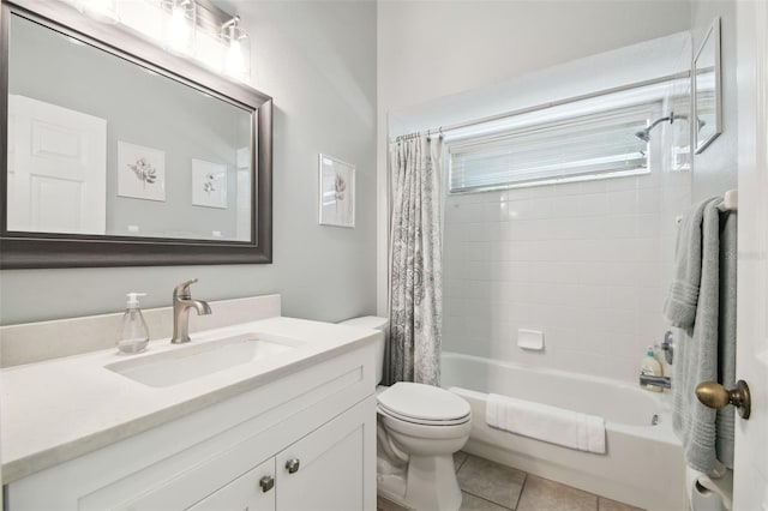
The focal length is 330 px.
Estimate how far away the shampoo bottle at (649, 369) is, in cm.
192.9
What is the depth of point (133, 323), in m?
0.930
